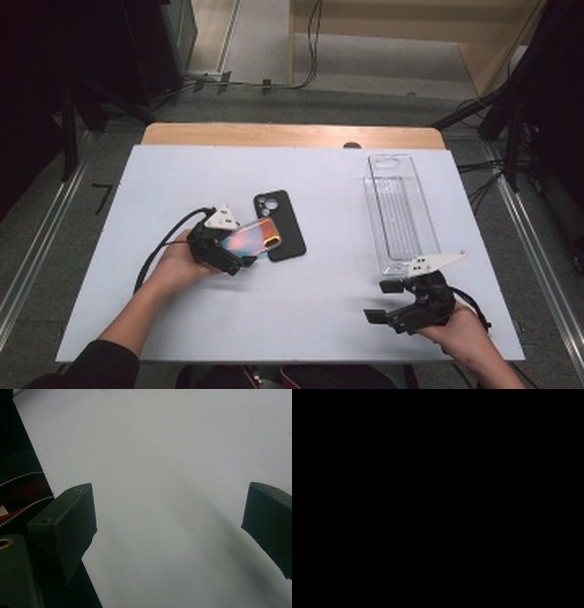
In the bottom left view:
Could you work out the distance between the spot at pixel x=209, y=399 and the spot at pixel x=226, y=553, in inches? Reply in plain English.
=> A straight line from the spot at pixel x=209, y=399 to the spot at pixel x=226, y=553 would be 5.6 in long.
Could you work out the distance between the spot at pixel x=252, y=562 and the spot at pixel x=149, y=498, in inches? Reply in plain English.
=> A straight line from the spot at pixel x=252, y=562 to the spot at pixel x=149, y=498 would be 3.5 in long.
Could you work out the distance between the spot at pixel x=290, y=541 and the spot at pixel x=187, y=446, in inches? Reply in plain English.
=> A straight line from the spot at pixel x=290, y=541 to the spot at pixel x=187, y=446 would be 4.8 in long.
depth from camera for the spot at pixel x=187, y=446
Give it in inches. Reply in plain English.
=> The spot at pixel x=187, y=446 appears at a camera distance of 6.8 in.
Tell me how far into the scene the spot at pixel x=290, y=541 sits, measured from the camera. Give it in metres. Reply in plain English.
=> Seen from the camera, the spot at pixel x=290, y=541 lies at a depth of 0.068 m.
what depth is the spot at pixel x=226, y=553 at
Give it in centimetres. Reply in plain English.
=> The spot at pixel x=226, y=553 lies at roughly 12.4 cm from the camera.
